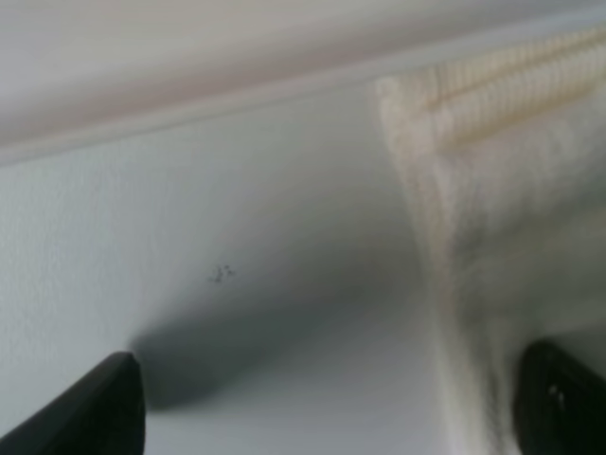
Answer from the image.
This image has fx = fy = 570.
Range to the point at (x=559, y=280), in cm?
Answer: Approx. 11.2 centimeters.
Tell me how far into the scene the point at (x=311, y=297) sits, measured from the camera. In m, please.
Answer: Approx. 0.112 meters.
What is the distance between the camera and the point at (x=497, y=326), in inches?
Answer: Approx. 4.6 inches.
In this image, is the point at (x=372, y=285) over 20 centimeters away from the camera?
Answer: No.
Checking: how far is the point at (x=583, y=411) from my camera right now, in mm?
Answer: Approx. 97 millimeters.
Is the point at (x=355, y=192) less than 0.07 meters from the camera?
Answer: No.
